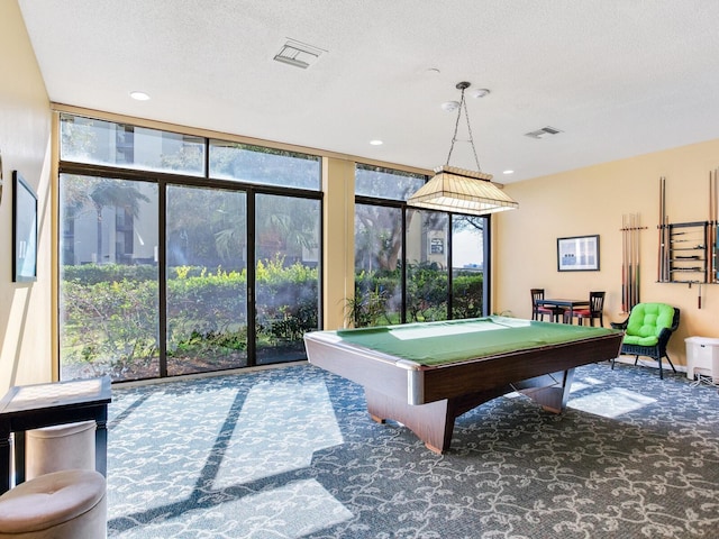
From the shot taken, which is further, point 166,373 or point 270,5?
point 166,373

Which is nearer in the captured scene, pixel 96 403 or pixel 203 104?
pixel 96 403

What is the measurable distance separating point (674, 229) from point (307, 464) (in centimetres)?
565

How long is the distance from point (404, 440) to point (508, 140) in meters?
4.02

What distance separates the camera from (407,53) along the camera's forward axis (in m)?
3.28

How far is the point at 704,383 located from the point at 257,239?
5703 mm

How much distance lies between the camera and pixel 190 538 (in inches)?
81.4

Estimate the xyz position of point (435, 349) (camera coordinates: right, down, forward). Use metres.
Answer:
(0.52, 0.55, 2.88)

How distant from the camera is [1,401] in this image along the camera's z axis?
208 cm

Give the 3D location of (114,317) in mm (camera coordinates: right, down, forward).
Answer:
(-2799, 544, 4789)

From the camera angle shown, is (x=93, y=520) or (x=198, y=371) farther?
(x=198, y=371)

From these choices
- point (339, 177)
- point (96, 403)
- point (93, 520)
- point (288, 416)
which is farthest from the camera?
point (339, 177)

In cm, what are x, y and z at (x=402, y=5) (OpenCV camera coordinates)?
(28, -170, 270)

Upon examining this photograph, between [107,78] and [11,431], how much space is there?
3.09m

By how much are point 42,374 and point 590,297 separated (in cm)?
669

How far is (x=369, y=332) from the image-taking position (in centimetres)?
365

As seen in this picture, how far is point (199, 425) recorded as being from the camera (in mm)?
3588

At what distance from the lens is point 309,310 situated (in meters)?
6.09

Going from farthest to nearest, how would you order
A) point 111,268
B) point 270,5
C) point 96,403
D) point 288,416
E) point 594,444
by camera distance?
1. point 111,268
2. point 288,416
3. point 594,444
4. point 270,5
5. point 96,403

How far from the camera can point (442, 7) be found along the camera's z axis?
2713 millimetres

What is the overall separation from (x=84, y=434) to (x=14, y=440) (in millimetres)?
319

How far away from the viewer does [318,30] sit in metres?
2.99

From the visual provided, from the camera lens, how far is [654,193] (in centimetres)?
583
